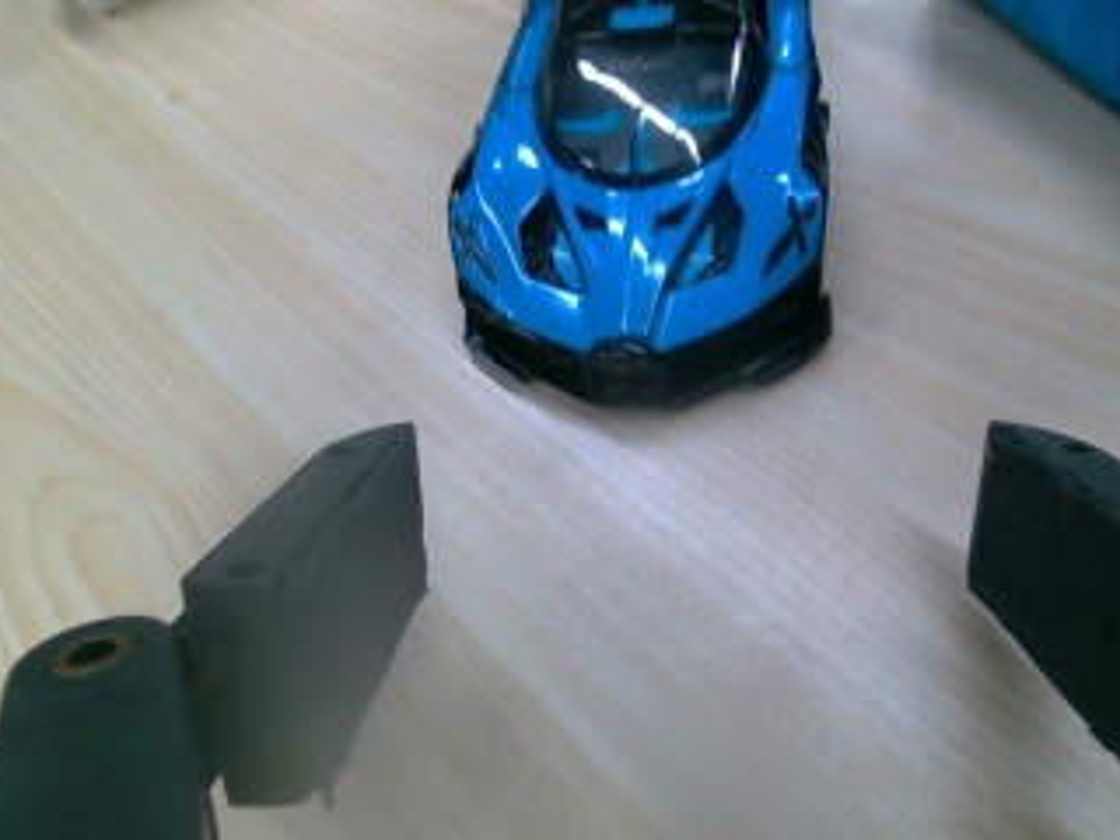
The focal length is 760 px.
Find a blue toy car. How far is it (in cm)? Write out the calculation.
Location: (642, 190)
Edges: (449, 201), (824, 201)
Size in the image = 824 - 449 = 375 px
True size: about 6.5 cm
Distance = focal length * true size / size in the image = 760 * 6.5 / 375 = 13.2 cm
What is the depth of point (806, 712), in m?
0.104
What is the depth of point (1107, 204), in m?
0.143
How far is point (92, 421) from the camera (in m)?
0.152
